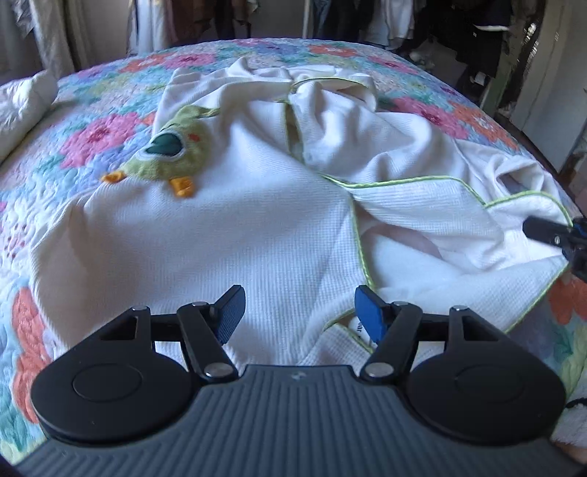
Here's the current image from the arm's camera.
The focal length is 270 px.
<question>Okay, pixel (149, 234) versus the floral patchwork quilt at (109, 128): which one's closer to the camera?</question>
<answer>pixel (149, 234)</answer>
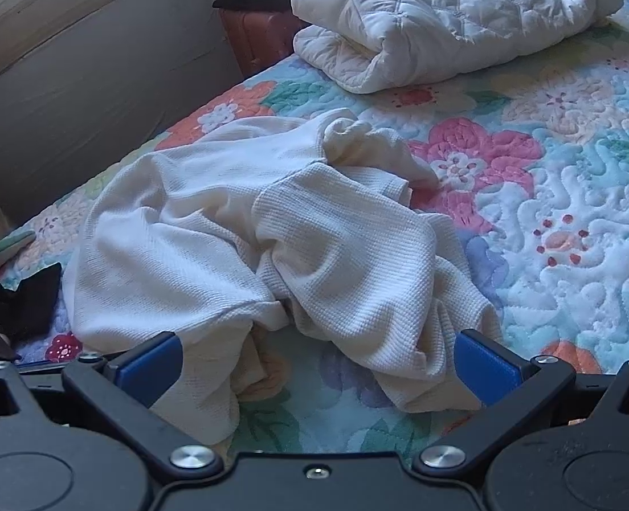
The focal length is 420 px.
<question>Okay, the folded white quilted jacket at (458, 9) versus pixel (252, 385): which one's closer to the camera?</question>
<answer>pixel (252, 385)</answer>
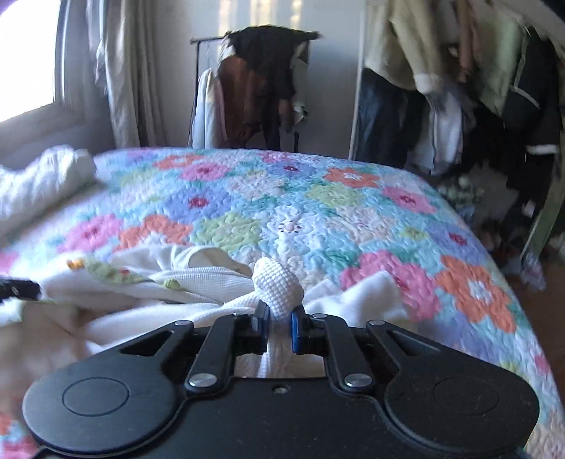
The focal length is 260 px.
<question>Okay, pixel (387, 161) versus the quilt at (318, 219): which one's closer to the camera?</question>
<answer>the quilt at (318, 219)</answer>
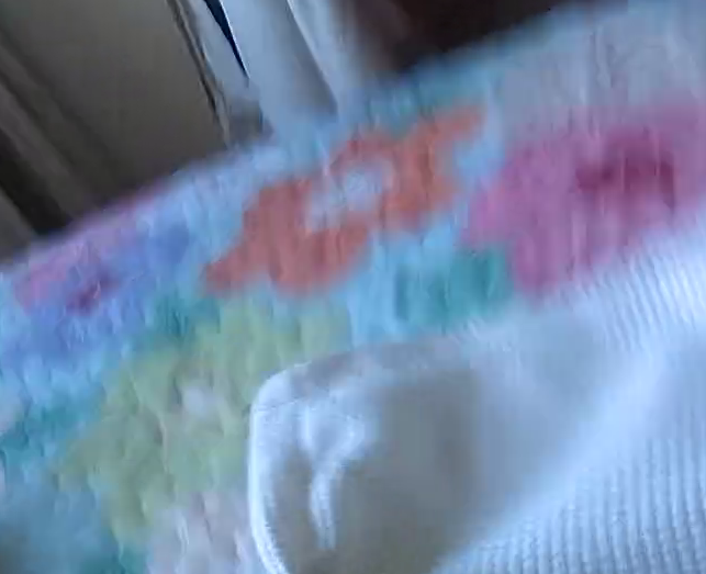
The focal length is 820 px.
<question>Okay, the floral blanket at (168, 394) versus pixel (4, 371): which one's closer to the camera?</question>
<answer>the floral blanket at (168, 394)</answer>
